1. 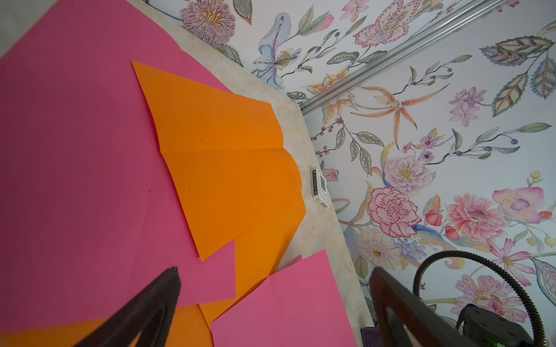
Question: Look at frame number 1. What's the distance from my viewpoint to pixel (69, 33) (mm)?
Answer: 169 mm

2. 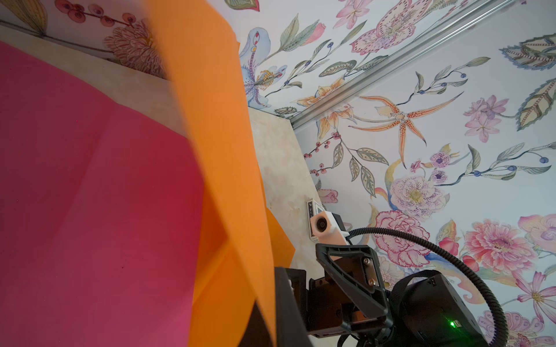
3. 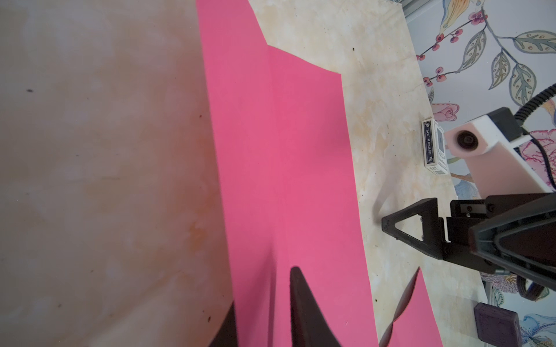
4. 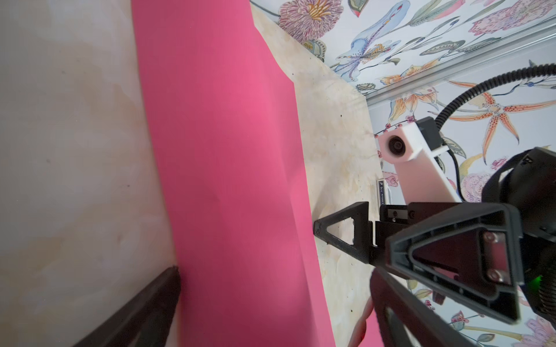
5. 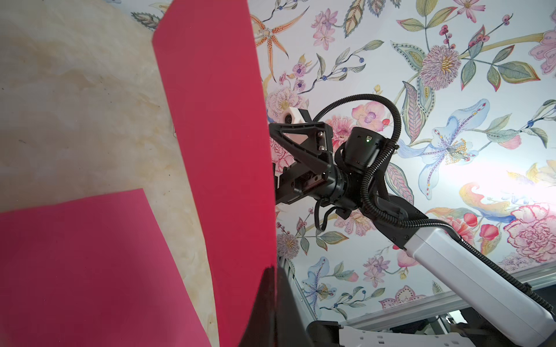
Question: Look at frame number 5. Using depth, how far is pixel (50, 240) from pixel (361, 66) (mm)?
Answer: 668 mm

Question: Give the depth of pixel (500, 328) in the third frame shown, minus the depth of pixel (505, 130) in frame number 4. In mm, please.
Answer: -101 mm

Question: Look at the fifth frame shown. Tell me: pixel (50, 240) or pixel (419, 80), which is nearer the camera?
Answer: pixel (50, 240)

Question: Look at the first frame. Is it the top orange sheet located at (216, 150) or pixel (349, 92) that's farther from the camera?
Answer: pixel (349, 92)

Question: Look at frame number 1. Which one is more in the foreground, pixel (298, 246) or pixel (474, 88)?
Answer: pixel (298, 246)

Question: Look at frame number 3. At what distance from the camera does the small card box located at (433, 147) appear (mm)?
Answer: 360 mm

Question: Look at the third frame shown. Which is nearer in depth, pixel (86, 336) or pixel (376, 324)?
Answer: pixel (86, 336)

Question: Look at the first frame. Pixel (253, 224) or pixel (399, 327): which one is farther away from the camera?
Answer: pixel (253, 224)

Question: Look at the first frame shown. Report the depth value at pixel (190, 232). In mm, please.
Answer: 197 mm

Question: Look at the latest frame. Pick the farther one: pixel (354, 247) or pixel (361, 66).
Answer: pixel (354, 247)

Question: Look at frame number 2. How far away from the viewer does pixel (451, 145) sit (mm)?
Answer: 484 mm

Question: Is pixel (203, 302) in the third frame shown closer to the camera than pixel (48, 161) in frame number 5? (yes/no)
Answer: yes

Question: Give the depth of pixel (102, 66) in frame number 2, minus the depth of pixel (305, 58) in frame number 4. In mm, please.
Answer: -79 mm

